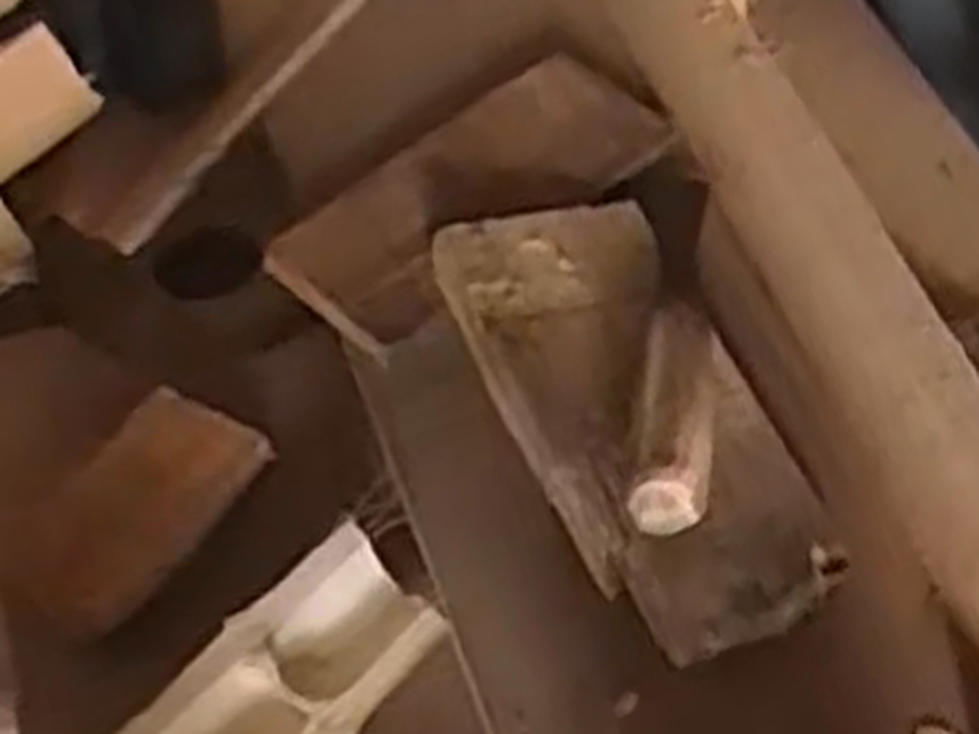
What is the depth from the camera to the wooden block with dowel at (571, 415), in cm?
65.4
